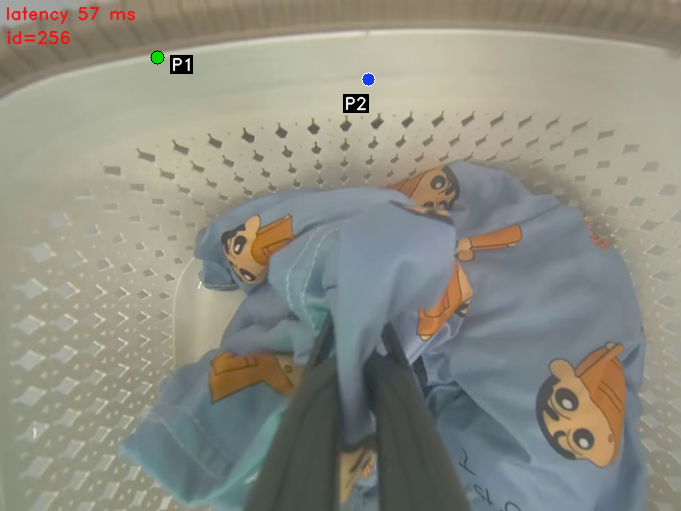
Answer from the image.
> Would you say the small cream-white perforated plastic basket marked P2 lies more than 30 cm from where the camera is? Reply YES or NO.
NO.
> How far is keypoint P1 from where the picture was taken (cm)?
8.8
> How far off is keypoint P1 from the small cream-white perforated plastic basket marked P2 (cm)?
5.8
